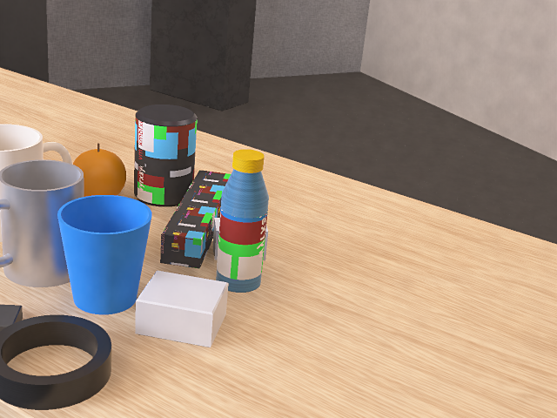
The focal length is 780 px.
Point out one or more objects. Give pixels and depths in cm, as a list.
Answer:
- bottle [243,224]: 75.8 cm
- can [164,153]: 92.6 cm
- block [181,308]: 68.6 cm
- box [193,221]: 84.8 cm

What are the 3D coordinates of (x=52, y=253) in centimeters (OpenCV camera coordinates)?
(-21.8, 4.3, 75.3)

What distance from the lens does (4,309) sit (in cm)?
69.7

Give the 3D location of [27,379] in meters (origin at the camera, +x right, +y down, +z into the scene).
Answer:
(-0.192, 0.130, 0.598)

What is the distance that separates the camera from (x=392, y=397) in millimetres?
658

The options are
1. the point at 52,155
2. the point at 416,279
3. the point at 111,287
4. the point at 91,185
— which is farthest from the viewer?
the point at 52,155

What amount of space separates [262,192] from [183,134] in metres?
0.206

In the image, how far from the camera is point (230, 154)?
1145 mm

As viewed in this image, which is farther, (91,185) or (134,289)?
(91,185)

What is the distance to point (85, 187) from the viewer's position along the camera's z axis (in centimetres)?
92.3

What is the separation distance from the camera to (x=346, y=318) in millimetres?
765

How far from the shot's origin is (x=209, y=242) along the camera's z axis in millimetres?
867

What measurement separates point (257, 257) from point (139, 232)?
13.3 cm

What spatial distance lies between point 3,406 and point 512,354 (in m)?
0.452

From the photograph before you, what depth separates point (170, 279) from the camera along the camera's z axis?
729 mm

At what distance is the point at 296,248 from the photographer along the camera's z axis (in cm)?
89.0

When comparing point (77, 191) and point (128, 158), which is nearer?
point (77, 191)

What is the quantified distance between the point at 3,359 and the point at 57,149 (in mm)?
304
